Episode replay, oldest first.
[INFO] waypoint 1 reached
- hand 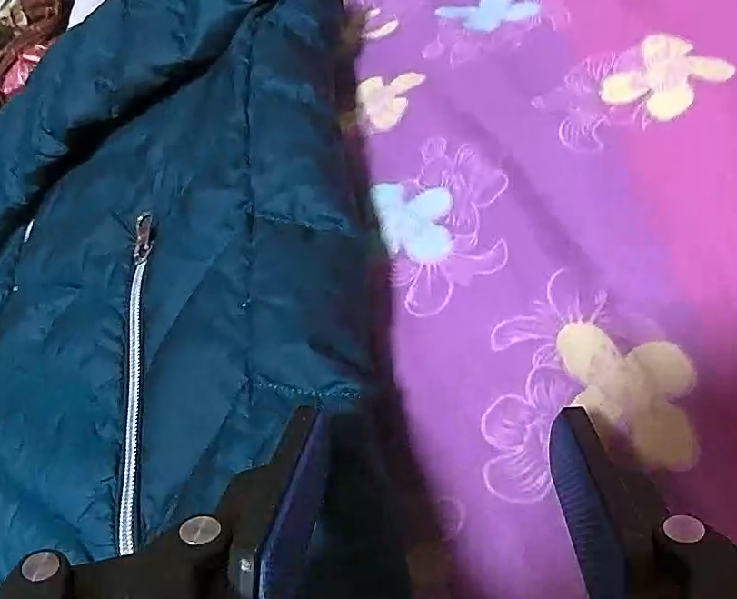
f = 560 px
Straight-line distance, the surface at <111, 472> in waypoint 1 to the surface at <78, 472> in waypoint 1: 2 cm.
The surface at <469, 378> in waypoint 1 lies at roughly 15 cm from the camera.
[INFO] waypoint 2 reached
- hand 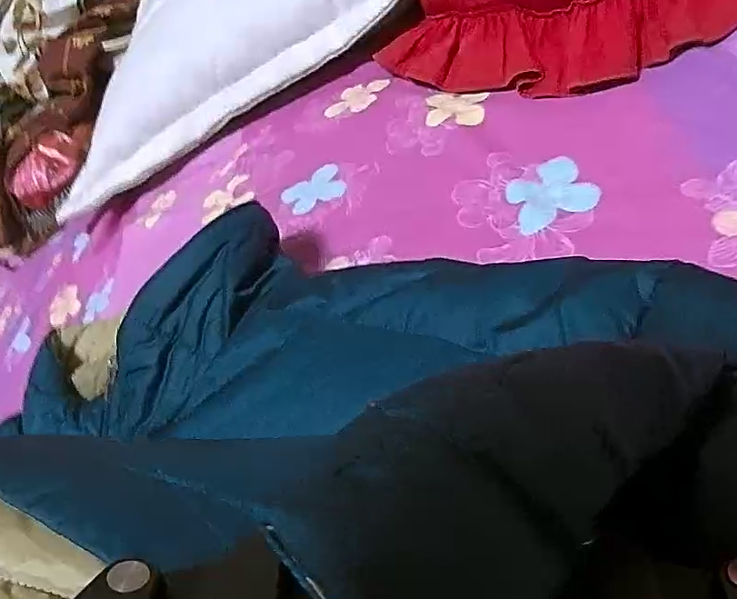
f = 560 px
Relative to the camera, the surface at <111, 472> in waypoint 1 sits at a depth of 18 cm.
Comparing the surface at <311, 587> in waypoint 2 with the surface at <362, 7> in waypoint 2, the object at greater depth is the surface at <362, 7> in waypoint 2.
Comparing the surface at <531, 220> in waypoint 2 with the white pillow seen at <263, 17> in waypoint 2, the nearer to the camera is the surface at <531, 220> in waypoint 2.
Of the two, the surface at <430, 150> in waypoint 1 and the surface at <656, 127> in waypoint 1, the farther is the surface at <430, 150> in waypoint 1.
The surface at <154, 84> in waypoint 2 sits 41 cm from the camera.
